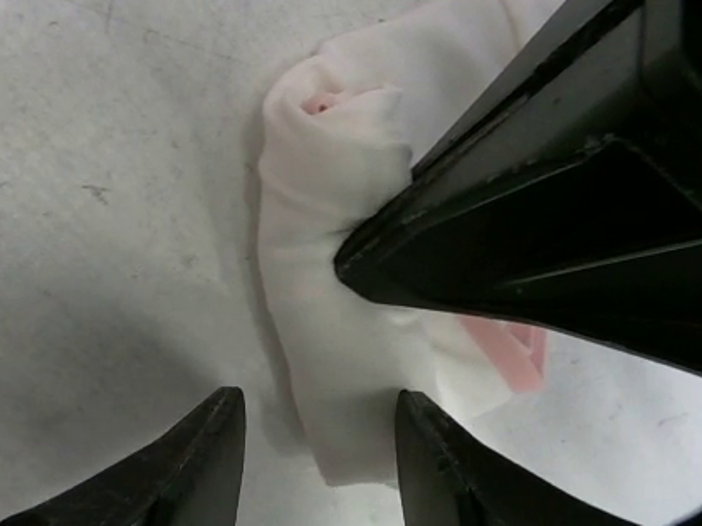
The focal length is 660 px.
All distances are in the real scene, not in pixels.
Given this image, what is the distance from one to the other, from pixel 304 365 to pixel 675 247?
0.272 ft

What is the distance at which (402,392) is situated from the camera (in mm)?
142

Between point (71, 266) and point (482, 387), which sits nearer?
point (71, 266)

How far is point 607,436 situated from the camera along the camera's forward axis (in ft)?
0.81

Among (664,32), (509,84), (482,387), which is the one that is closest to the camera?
(664,32)

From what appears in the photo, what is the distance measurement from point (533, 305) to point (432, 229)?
0.085 ft

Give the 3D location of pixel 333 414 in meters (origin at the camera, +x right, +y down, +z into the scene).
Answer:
(-0.004, 0.036, 0.155)

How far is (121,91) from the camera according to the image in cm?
13.3

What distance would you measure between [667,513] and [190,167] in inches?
10.04

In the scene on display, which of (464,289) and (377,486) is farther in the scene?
(377,486)

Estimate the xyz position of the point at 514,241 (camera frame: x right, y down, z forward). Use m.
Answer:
(0.028, -0.004, 0.117)

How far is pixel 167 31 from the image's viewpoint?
5.38 inches

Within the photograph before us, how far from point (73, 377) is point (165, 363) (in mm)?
20

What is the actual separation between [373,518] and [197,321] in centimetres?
8.3

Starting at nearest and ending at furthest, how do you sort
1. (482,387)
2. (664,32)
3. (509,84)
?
(664,32)
(509,84)
(482,387)

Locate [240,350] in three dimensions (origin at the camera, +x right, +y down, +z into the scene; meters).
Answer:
(-0.026, 0.021, 0.156)

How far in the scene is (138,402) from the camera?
0.14 metres

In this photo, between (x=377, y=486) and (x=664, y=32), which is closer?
(x=664, y=32)

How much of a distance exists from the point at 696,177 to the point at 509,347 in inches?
4.01

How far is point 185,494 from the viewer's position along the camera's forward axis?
87 mm

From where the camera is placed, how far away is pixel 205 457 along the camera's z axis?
101 millimetres

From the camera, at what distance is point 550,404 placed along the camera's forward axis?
0.738 feet

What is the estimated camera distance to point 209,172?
14.6 cm
